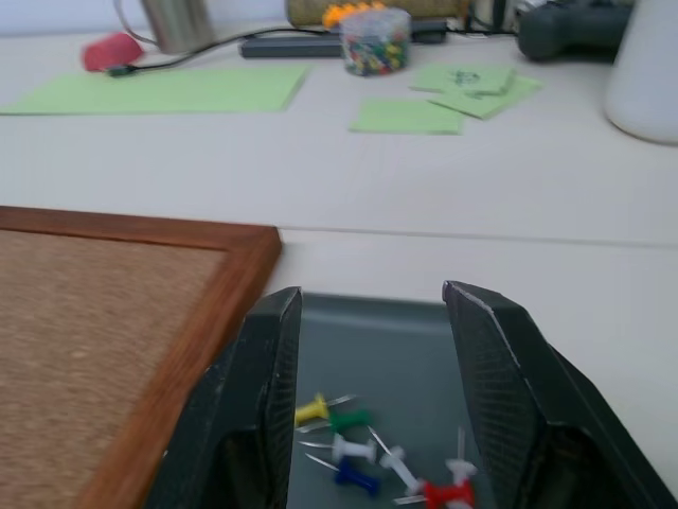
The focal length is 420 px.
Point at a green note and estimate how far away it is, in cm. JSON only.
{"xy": [382, 116], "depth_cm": 31.7}
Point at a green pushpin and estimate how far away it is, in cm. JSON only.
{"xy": [337, 423], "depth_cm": 14.4}
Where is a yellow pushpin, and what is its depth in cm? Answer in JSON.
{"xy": [316, 408], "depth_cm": 14.6}
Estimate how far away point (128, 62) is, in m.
0.470
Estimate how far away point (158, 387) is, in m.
0.147
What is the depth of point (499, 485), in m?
0.072
